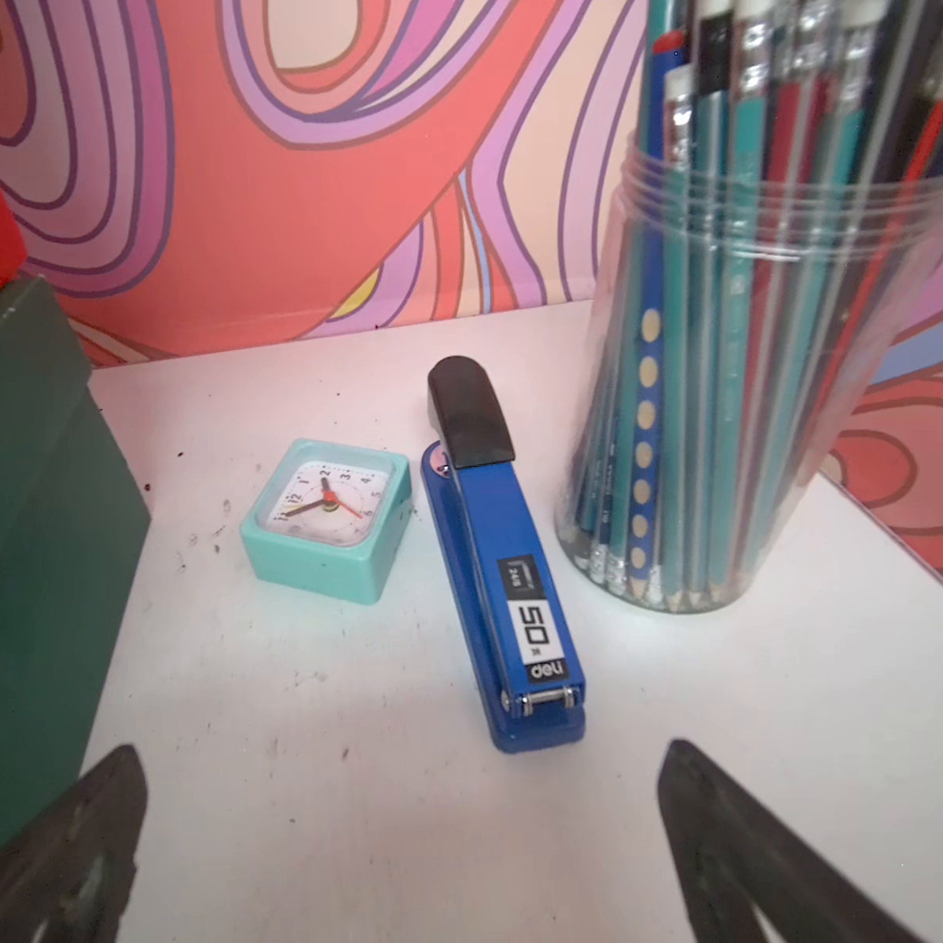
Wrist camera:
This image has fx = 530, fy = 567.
What is the separation between the fingertips and the blue-black stapler near (528, 669)?
(A) 39 mm
(B) 81 mm
B
Is the small teal clock near (324, 525) positioned to the left or right of the gripper in this frame?
(A) right
(B) left
B
Depth estimate for the small teal clock near (324, 525), please.
(A) 1321 mm
(B) 221 mm
(C) 728 mm
(D) 402 mm
B
